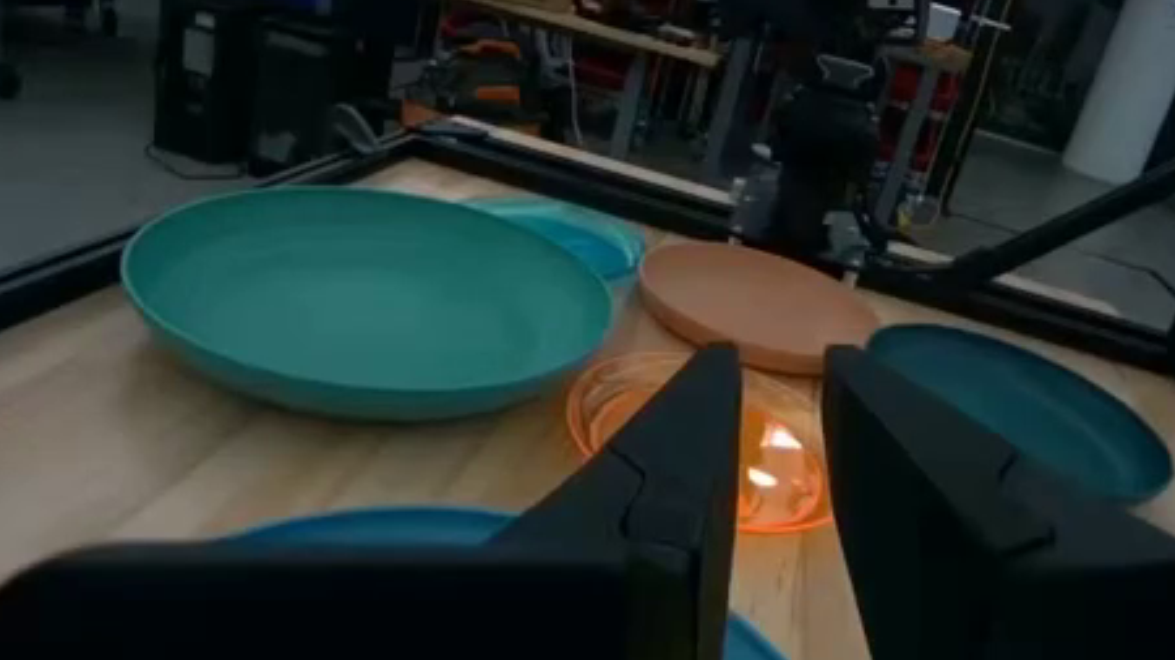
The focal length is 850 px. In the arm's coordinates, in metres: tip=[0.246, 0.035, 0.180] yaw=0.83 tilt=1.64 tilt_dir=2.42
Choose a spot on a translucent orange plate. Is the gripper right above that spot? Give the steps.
Translucent orange plate: pixel (779, 447)
Where the gripper would land: below the image
Error right in the image: about 0.075 m
Error up in the image: about 0.324 m
Image right, in the arm's axes = (cos(yaw), sin(yaw)) = (cos(0.83), sin(0.83)) = (0.675, 0.738)
Image up, in the arm's axes = (-sin(yaw), cos(yaw)) = (-0.738, 0.675)
Move = error right * image right + error up * image up = 0.075 * (0.675, 0.738) + 0.324 * (-0.738, 0.675) = (-0.188, 0.274) m
Goal = tip + move = (0.246, 0.035) + (-0.188, 0.274) = (0.058, 0.309) m
Distance to move = sqrt((-0.188)^2 + 0.274^2) = 0.332 m
Lined up (within 0.02 m)? 0.332 >= 0.02, so no
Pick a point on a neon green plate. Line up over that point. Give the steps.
Neon green plate: pixel (369, 303)
Where the gripper would land: below the image
Error right in the image: about -0.175 m
Error up in the image: about 0.371 m
Image right, in the arm's axes = (cos(yaw), sin(yaw)) = (cos(0.83), sin(0.83)) = (0.675, 0.738)
Image up, in the arm's axes = (-sin(yaw), cos(yaw)) = (-0.738, 0.675)
Move = error right * image right + error up * image up = -0.175 * (0.675, 0.738) + 0.371 * (-0.738, 0.675) = (-0.392, 0.121) m
Goal = tip + move = (0.246, 0.035) + (-0.392, 0.121) = (-0.146, 0.156) m
Distance to move = sqrt((-0.392)^2 + 0.121^2) = 0.410 m
Lined up before moving (within 0.02 m)? 0.410 >= 0.02, so no
